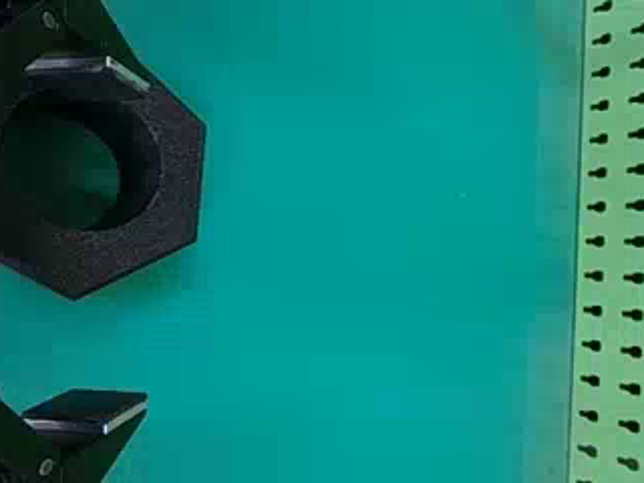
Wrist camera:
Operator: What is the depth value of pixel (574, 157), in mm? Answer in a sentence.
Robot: The camera is separated from pixel (574, 157) by 617 mm.
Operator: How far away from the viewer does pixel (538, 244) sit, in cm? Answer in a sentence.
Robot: Pixel (538, 244) appears at a camera distance of 54.7 cm.
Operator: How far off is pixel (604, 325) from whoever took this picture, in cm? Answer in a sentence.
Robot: Pixel (604, 325) lies at roughly 58.8 cm from the camera.
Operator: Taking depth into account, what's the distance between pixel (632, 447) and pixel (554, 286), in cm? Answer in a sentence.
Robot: As the crow flies, pixel (632, 447) to pixel (554, 286) is 23.9 cm.
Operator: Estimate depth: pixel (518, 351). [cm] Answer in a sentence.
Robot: The range from the camera to pixel (518, 351) is 53.2 cm.
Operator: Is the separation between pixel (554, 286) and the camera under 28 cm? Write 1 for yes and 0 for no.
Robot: 0
